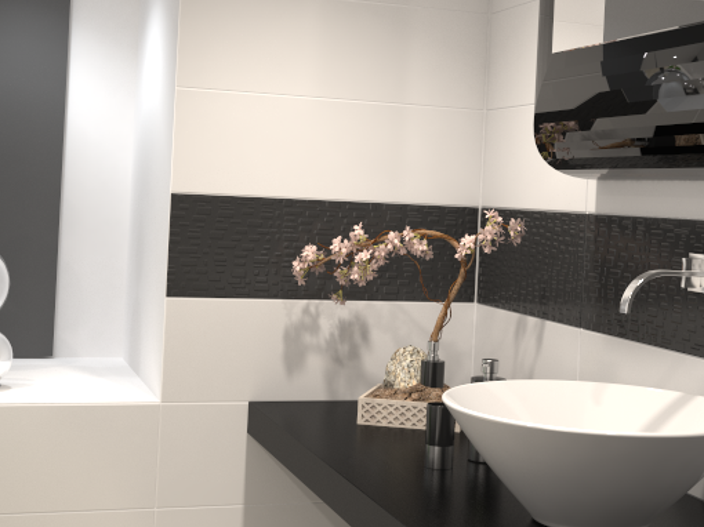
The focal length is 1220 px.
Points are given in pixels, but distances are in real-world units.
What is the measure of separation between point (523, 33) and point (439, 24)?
287 millimetres

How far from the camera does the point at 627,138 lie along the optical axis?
7.72 ft

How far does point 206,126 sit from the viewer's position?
3284 mm

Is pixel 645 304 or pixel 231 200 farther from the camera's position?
pixel 231 200

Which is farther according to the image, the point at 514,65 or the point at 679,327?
the point at 514,65

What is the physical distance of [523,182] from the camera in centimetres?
326

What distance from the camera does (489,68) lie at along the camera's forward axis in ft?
11.5

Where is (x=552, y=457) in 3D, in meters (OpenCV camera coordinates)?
(0.33, 0.32, 2.02)

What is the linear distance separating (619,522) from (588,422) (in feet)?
1.14

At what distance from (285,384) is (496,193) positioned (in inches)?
31.2

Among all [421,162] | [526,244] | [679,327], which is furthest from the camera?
[421,162]

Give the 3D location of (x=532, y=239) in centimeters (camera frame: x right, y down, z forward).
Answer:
(47, -6, 321)

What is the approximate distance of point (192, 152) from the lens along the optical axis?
328cm

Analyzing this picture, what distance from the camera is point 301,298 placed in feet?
11.1

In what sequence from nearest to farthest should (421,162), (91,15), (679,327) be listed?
(679,327) < (421,162) < (91,15)

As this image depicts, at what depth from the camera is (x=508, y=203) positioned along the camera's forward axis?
3.35m

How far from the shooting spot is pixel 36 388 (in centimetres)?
343

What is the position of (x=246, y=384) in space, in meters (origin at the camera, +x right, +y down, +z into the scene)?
(-0.29, 0.33, 3.37)

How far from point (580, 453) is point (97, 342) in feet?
7.91

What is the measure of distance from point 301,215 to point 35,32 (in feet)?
3.93

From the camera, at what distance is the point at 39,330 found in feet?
13.1

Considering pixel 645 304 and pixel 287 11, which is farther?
pixel 287 11

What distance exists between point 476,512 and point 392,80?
151 centimetres
